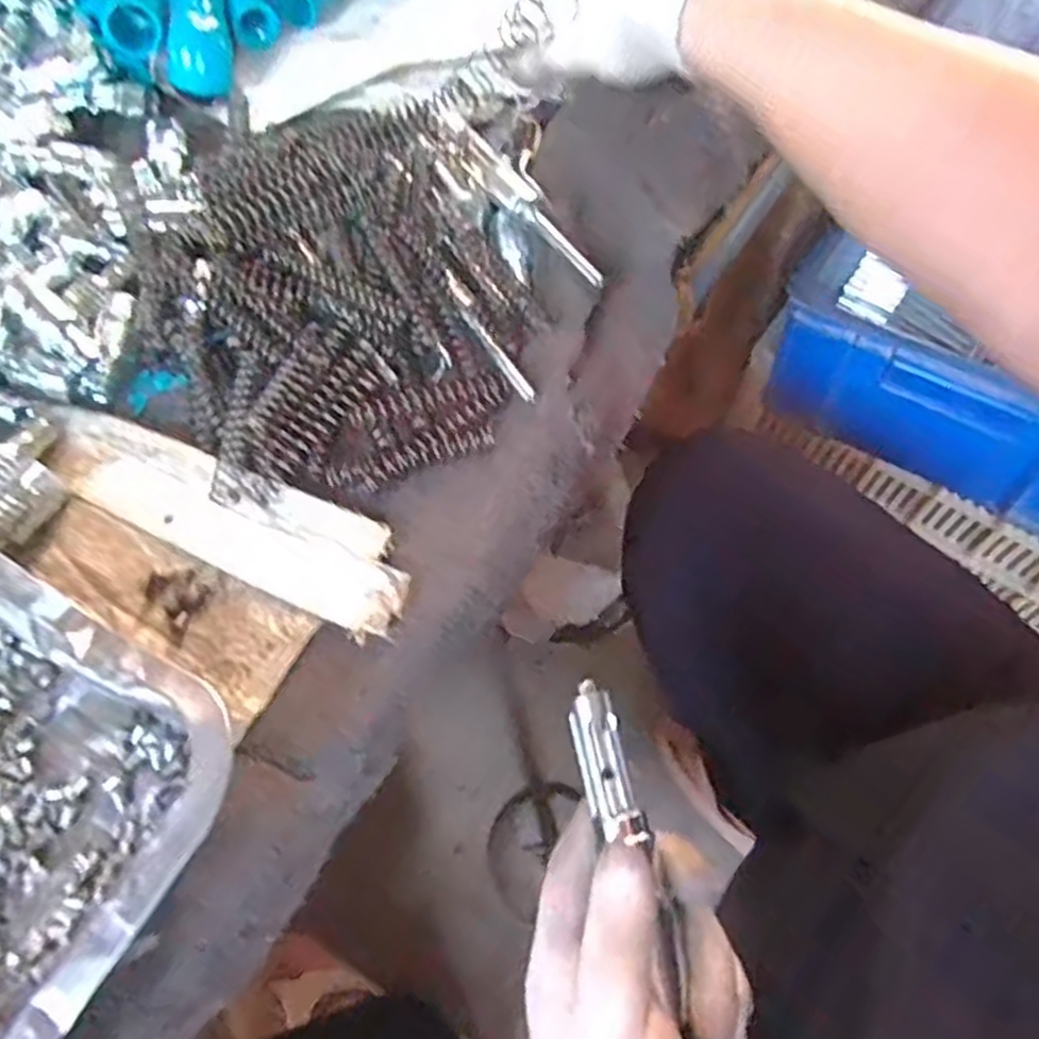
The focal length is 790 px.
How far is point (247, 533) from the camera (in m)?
0.327
